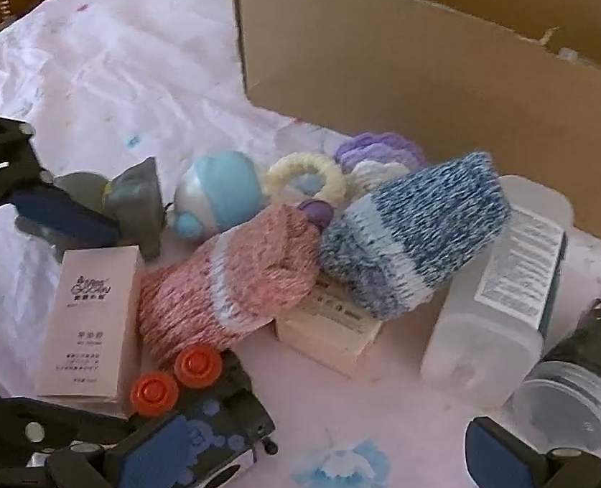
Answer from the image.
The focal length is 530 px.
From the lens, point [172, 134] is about 345 mm away.
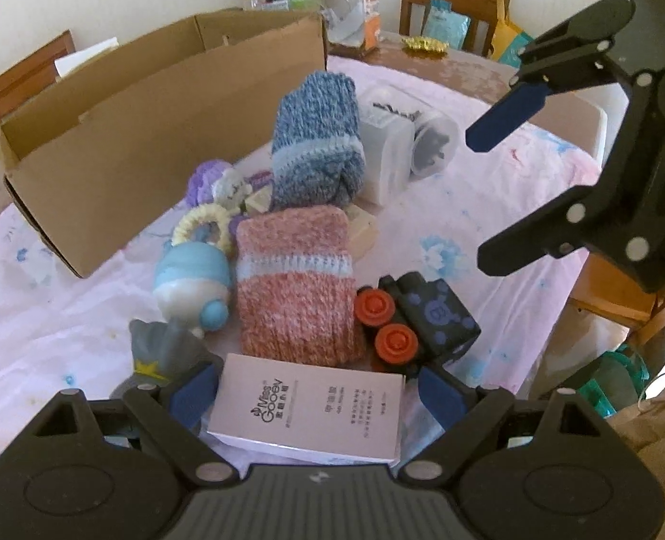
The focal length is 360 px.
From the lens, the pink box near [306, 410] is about 135 mm away.
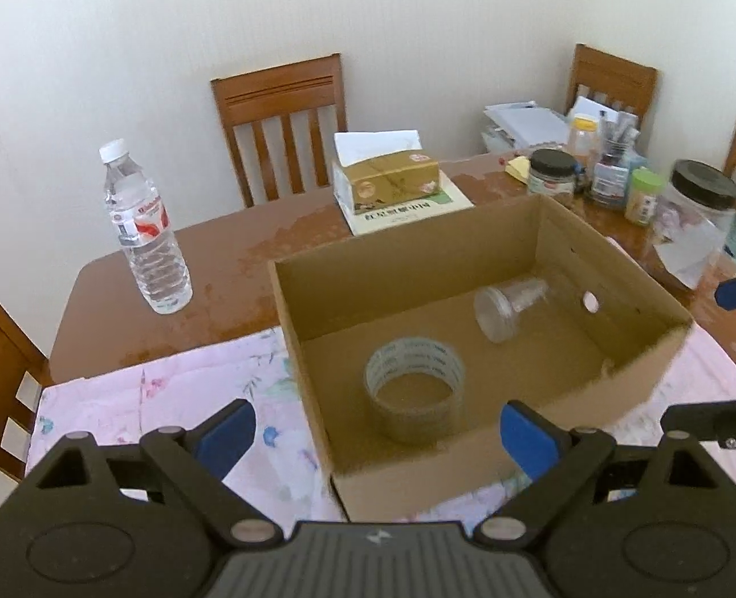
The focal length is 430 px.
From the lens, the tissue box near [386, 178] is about 555 mm away.
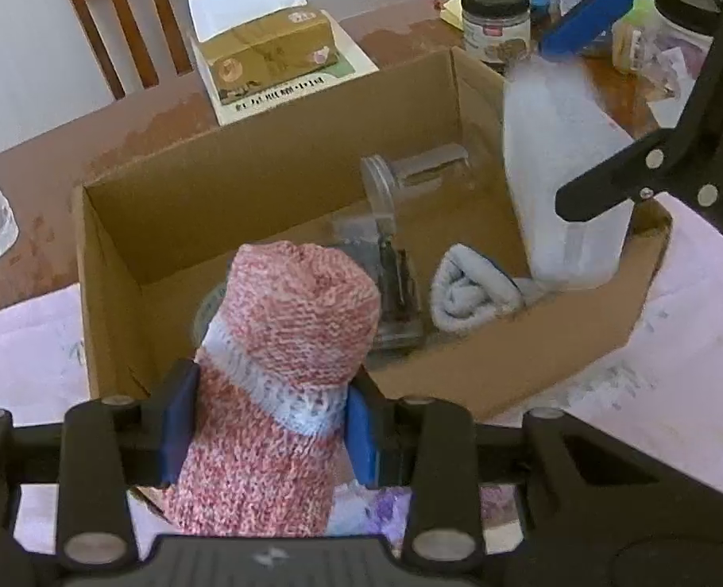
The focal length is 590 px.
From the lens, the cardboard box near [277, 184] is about 423 mm away.
